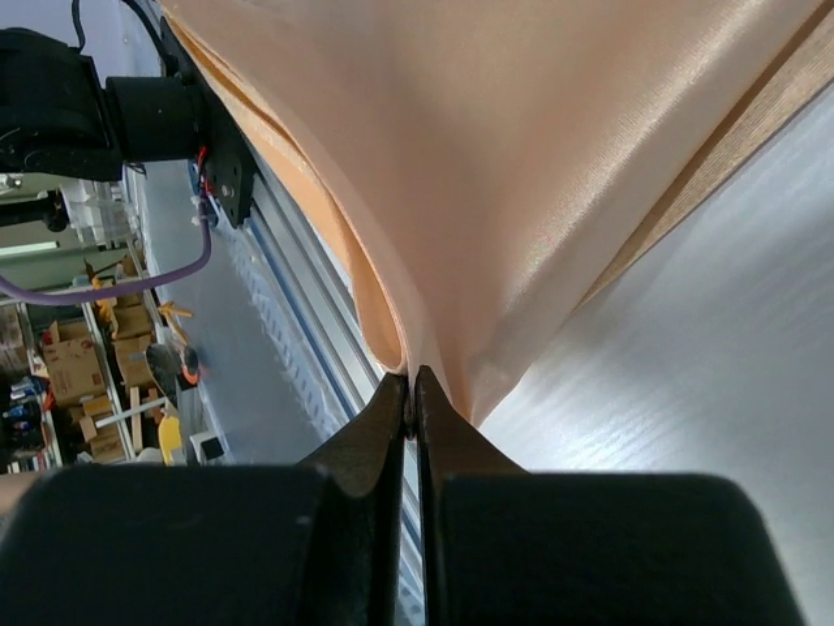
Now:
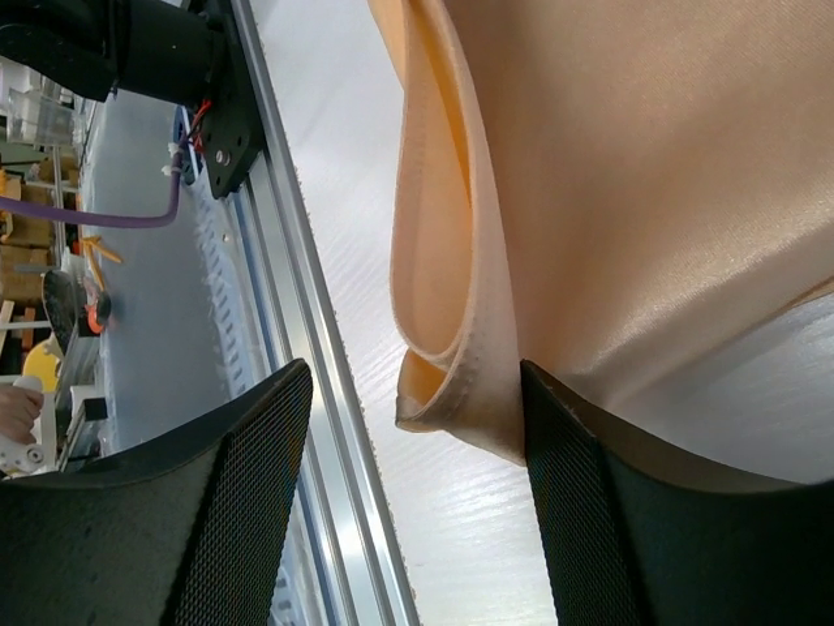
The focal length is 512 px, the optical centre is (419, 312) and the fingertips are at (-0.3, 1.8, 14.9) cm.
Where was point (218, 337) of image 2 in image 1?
[274, 347]
